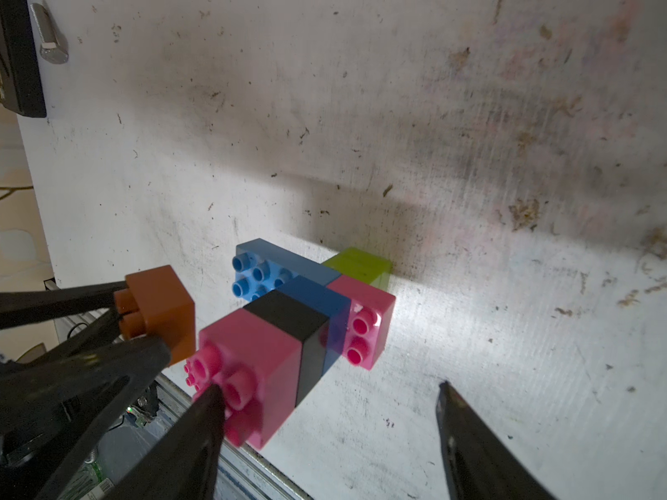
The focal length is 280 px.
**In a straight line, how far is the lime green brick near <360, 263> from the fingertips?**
roughly 8.9 centimetres

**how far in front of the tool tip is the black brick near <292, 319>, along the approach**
roughly 2.7 centimetres

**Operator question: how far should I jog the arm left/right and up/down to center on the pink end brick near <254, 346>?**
2.8 centimetres left / 1.3 centimetres up

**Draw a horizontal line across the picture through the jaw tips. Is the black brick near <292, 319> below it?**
no

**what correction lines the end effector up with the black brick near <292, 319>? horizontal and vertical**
1.7 centimetres left / 1.0 centimetres up

